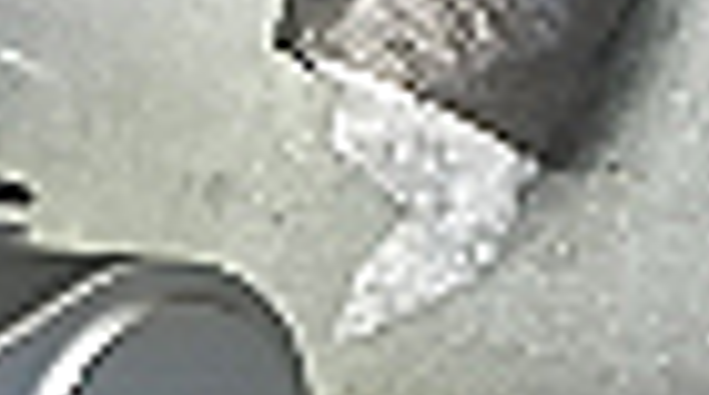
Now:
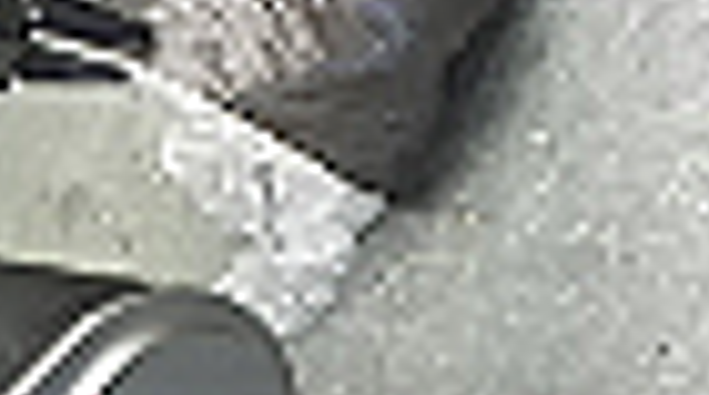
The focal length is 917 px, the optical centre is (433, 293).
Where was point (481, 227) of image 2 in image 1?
[632, 182]
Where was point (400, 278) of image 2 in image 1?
[559, 232]
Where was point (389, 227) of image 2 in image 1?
[545, 188]
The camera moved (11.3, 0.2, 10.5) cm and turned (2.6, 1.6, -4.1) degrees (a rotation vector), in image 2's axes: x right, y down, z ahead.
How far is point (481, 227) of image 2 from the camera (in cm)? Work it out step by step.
In image 1: (632, 182)
Lens distortion: small
With the camera's turn undone = (632, 182) rotated by (-2.6, -1.6, 4.1) degrees = (610, 238)
Disparity in x = 610 - 481 = 129 px
Pixels from centre = 610 - 433 = 177 px
Depth = (focal length * move right - pixels from centre * move ahead) / disparity = (917 * 11.3 - 177 * 10.5) / 129 = (10362.1 - 1858.5) / 129 = 8503.6 / 129 = 65.9 cm
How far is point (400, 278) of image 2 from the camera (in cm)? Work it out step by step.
In image 1: (559, 232)
Lens distortion: small
With the camera's turn undone = (559, 232) rotated by (-2.6, -1.6, 4.1) degrees = (535, 282)
Disparity in x = 535 - 400 = 135 px
Pixels from centre = 535 - 433 = 102 px
Depth = (focal length * move right - pixels from centre * move ahead) / disparity = (917 * 11.3 - 102 * 10.5) / 135 = (10362.1 - 1071) / 135 = 9291.1 / 135 = 68.8 cm
